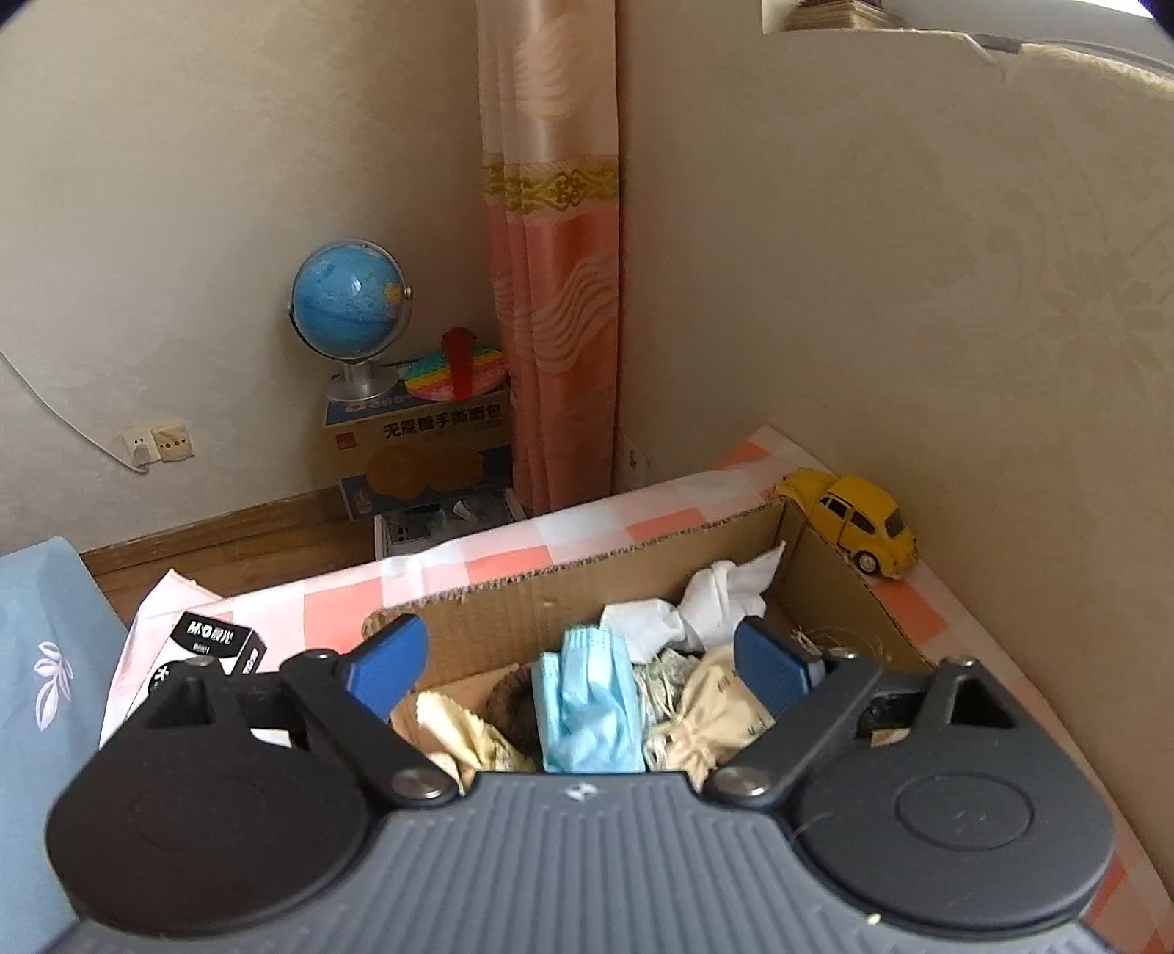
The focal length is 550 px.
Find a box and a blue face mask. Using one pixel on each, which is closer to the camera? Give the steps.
Box: at (401, 452), depth ≈ 91.9 cm
Blue face mask: at (585, 687), depth ≈ 21.2 cm
Comparison: 21.2 < 91.9
Closer: blue face mask
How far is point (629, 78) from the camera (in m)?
0.544
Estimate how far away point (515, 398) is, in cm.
85.5
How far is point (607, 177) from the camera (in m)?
0.624
